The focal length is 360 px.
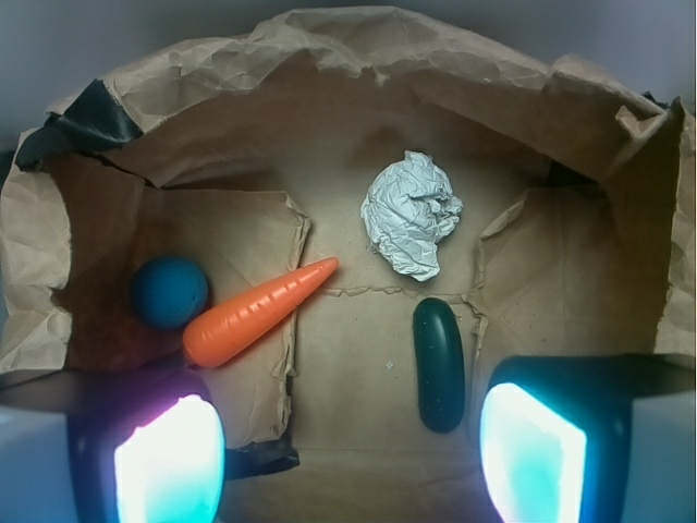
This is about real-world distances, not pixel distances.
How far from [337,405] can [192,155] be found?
0.536ft

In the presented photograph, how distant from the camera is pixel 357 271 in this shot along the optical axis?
212 millimetres

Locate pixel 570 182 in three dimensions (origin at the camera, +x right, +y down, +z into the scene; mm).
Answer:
(131, -46, 190)

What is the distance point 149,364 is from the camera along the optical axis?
205 millimetres

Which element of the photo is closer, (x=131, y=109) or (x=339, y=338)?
(x=131, y=109)

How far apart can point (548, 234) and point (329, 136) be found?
0.134 metres

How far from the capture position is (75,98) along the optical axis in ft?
0.375

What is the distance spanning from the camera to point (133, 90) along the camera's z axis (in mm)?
115

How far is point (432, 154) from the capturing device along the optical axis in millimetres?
200

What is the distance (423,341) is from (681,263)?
0.119m

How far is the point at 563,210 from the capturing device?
194 mm

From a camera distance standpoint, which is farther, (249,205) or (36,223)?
(249,205)

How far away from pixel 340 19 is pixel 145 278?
0.152m

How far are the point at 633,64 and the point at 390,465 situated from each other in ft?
0.923

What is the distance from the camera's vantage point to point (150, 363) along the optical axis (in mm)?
205

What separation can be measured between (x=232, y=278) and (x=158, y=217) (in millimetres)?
60

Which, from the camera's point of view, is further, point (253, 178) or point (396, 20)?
point (253, 178)

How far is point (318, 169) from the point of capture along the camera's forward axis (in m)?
0.211

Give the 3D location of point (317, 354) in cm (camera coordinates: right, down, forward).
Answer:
(-0.8, 5.1, 21.0)

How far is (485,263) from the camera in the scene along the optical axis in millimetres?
201

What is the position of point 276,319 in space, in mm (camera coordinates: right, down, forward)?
(-30, 29, 198)
